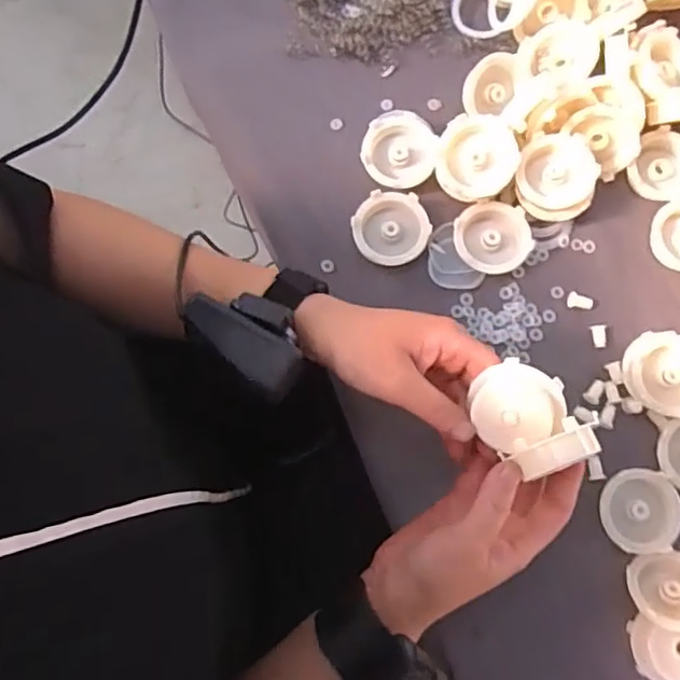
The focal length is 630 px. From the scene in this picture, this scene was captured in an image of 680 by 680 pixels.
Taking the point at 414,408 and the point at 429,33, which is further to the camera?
the point at 429,33

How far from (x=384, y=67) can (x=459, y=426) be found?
0.30m

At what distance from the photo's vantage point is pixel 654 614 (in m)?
0.38

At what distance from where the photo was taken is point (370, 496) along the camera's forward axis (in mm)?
611

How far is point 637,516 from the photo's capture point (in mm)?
414

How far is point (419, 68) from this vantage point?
49.3 centimetres

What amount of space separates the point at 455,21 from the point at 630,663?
48.4cm

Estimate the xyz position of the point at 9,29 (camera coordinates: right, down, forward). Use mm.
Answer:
(-659, -620, 1290)

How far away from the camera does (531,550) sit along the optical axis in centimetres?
34.5

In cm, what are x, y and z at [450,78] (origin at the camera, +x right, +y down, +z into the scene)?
(8.6, -20.2, 48.7)

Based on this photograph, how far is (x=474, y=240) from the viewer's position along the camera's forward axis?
0.45m

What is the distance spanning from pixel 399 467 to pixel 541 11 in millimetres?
360

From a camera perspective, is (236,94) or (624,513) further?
(236,94)

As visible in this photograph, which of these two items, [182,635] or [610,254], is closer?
[182,635]

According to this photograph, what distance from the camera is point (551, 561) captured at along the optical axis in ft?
1.40

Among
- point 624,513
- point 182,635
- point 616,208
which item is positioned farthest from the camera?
point 616,208

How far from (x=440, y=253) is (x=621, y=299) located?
13.7 cm

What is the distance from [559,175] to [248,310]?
0.823 feet

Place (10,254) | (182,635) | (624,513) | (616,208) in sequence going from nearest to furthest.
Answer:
1. (10,254)
2. (182,635)
3. (624,513)
4. (616,208)

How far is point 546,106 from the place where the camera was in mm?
430

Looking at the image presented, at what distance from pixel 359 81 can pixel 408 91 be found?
0.04 metres

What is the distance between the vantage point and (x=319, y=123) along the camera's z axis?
485 mm

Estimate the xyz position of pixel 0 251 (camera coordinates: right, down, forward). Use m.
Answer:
(-0.171, -0.045, 0.324)
